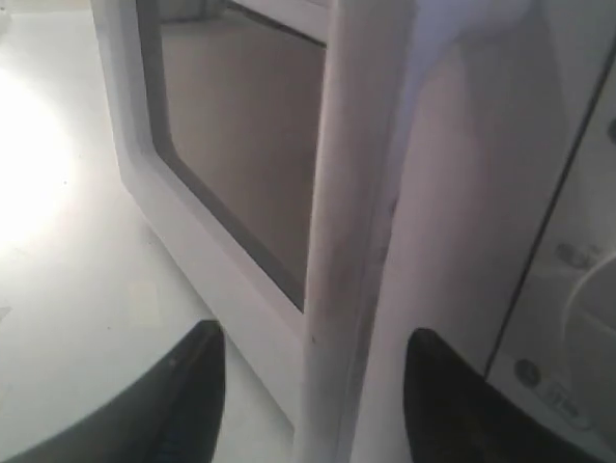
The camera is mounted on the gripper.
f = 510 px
> to reach the handle at pixel [386, 44] do the jaws go right? Return a boolean.
true
> Compute the up-down displacement of the handle at pixel [386, 44] from the gripper's pointing axis in the gripper's frame. No need to be exact.
up 0.07 m
